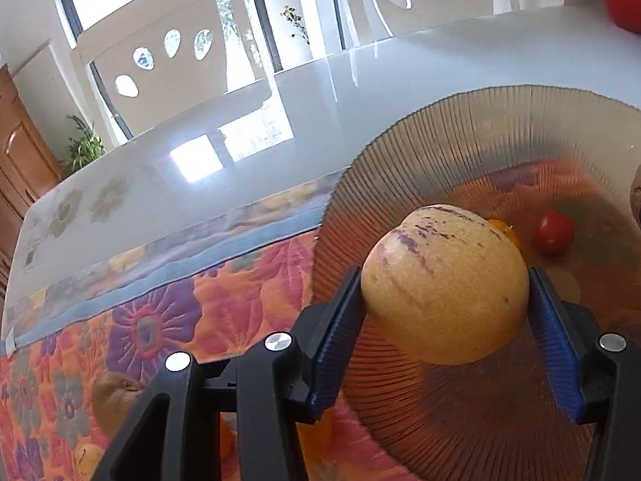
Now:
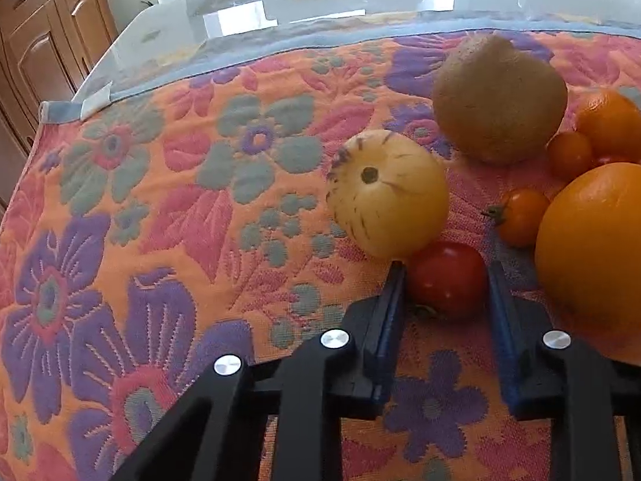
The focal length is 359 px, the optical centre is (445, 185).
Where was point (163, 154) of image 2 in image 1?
[43, 408]
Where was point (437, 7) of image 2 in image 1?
[162, 228]
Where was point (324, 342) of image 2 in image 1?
on the gripper
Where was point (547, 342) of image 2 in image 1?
on the gripper
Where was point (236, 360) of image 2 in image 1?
on the gripper
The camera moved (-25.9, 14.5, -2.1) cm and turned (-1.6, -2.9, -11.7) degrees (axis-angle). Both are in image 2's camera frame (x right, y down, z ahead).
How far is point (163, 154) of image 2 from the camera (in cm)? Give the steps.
Same point in image 1: (43, 408)
Lens distortion: too large to triangulate
Depth ≈ 15.1 cm
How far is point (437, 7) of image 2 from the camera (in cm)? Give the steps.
Same point in image 1: (162, 228)
Lens distortion: too large to triangulate
Depth ≈ 30.5 cm
